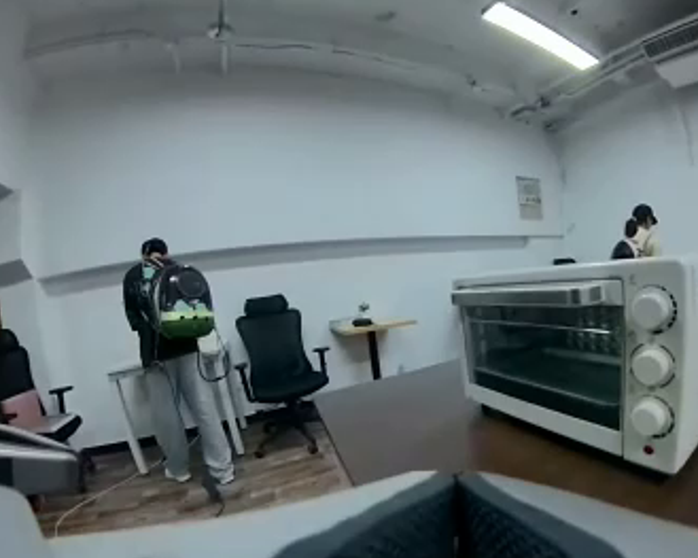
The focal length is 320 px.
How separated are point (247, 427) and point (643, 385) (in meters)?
2.926

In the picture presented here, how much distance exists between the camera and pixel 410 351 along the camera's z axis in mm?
3076

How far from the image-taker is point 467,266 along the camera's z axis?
10.735ft

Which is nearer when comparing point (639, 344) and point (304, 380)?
point (639, 344)

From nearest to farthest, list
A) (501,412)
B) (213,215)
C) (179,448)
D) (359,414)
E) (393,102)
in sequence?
1. (501,412)
2. (359,414)
3. (179,448)
4. (213,215)
5. (393,102)

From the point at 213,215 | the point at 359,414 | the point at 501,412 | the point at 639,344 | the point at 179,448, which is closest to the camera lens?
the point at 639,344

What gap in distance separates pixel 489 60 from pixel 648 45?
159.9 centimetres

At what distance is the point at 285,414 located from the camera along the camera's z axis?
104.97 inches

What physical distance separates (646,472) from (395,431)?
1.396 ft

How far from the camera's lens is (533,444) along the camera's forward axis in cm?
38.7

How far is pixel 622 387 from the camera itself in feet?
0.851

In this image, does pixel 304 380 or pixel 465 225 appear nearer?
pixel 304 380

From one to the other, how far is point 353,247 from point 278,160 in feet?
3.220

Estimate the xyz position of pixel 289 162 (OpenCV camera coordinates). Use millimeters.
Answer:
(-533, -990, 2813)

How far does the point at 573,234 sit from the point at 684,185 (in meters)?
1.581

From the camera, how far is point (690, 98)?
6.170 feet

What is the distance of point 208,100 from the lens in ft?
8.707

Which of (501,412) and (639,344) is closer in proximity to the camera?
(639,344)

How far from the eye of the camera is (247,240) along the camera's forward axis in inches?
106.31

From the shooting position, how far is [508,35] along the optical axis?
2.465 m

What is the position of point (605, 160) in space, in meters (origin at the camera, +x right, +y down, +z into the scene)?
(2.995, -1.603, 2.995)

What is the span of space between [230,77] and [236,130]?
0.519 m

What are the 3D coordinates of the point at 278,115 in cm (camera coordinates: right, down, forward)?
(-66.2, -141.2, 280.4)
